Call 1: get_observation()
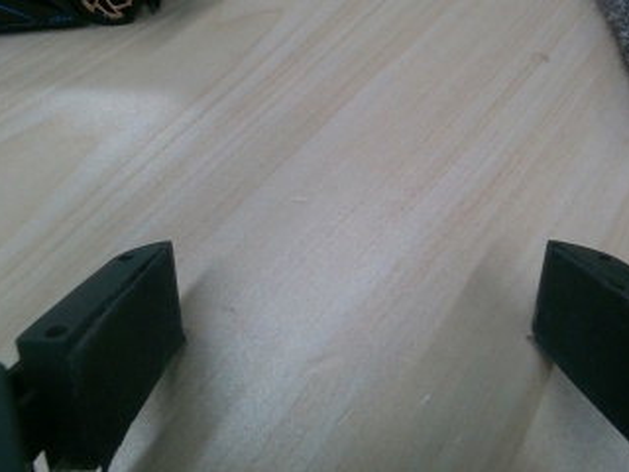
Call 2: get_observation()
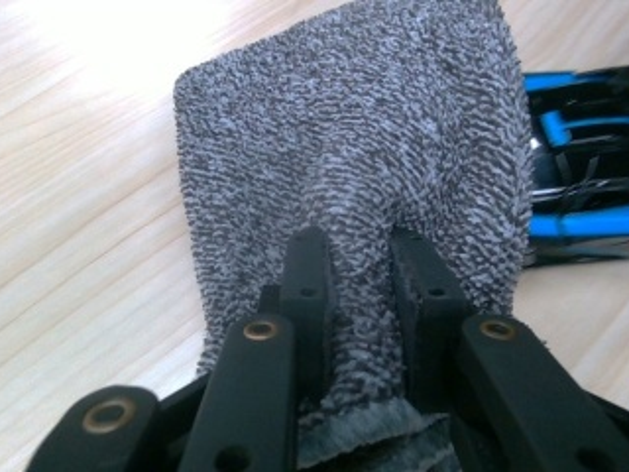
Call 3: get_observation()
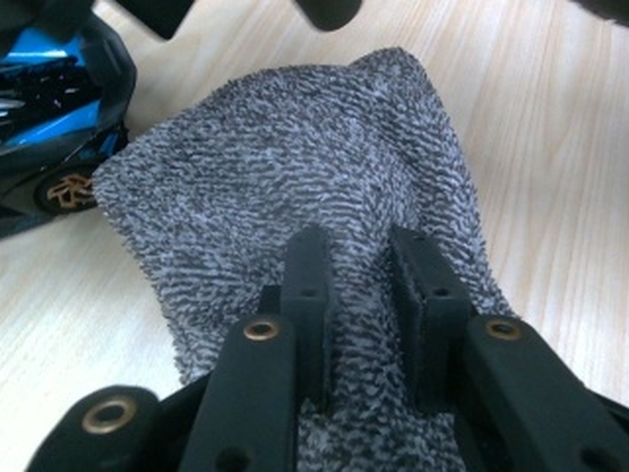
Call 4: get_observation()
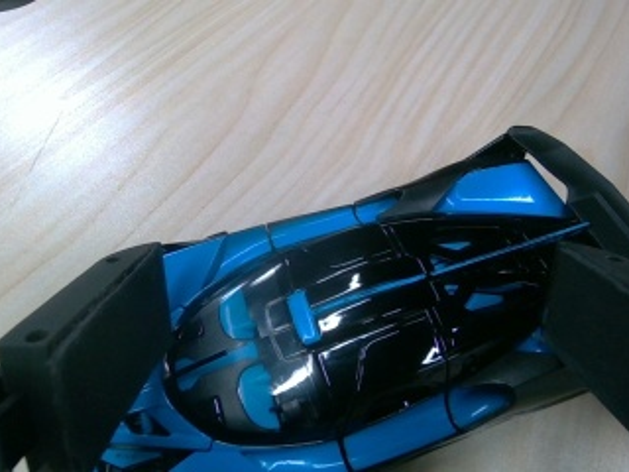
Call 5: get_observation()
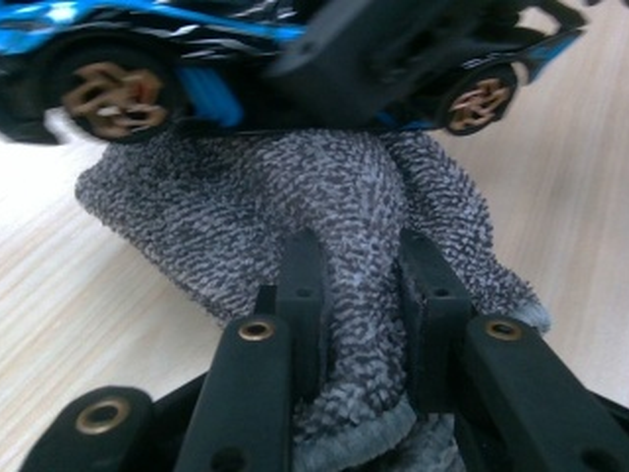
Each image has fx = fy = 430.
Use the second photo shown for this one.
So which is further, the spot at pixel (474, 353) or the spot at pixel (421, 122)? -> the spot at pixel (421, 122)
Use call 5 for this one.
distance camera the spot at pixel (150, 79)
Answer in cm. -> 7.9 cm
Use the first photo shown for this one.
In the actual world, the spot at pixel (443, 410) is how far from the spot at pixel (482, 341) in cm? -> 1.9 cm
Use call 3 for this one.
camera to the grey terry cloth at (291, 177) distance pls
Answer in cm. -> 11.4 cm
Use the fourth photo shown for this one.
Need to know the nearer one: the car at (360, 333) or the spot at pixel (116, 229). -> the car at (360, 333)
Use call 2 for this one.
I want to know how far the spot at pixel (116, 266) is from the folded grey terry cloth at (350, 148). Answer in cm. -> 8.7 cm
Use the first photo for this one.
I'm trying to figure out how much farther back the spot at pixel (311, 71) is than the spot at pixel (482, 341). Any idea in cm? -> 4.3 cm
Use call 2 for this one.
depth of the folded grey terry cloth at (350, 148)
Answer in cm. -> 10.3 cm
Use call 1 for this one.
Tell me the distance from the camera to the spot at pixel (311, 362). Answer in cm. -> 9.8 cm
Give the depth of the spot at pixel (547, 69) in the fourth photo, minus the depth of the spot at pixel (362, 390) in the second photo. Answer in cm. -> 11.2 cm
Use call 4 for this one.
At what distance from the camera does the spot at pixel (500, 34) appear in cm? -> 20.3 cm
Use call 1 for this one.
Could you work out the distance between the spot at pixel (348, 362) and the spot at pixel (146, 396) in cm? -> 4.4 cm
